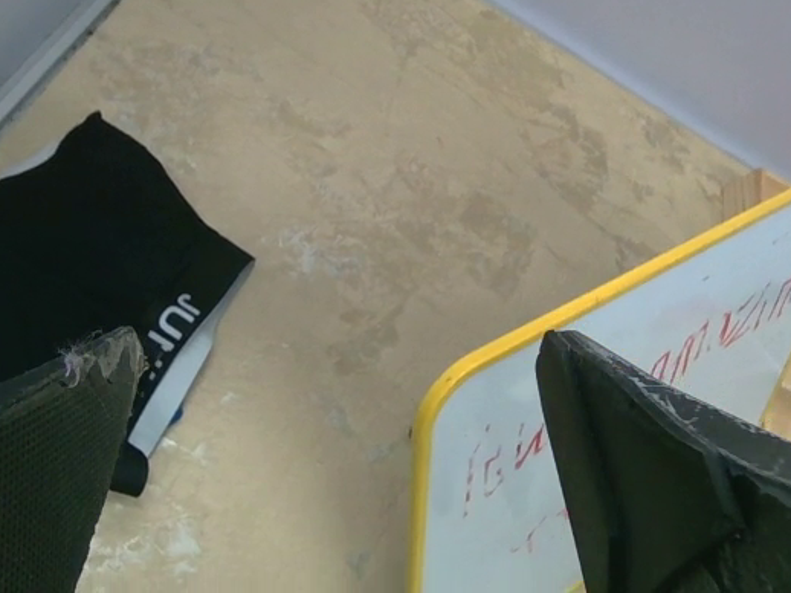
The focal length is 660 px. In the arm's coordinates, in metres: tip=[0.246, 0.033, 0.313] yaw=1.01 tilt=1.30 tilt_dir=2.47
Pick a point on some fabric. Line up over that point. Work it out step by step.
Fabric: at (74, 252)
Spot straight below the gripper: (201, 472)
Error right in the image ≈ -0.093 m
Error up in the image ≈ 0.119 m
Image right, in the arm's axes = (cos(yaw), sin(yaw)) = (cos(1.01), sin(1.01)) = (0.532, 0.847)
Image up, in the arm's axes = (-sin(yaw), cos(yaw)) = (-0.847, 0.532)
Move = error right × image right + error up × image up = -0.093 × (0.532, 0.847) + 0.119 × (-0.847, 0.532) = (-0.150, -0.015) m
Target = tip + move = (0.246, 0.033) + (-0.150, -0.015) = (0.096, 0.018) m
Distance to move = √((-0.150)² + (-0.015)²) = 0.151 m
Lined up before the move (within 0.02 m)? 0.151 ≥ 0.02, so no
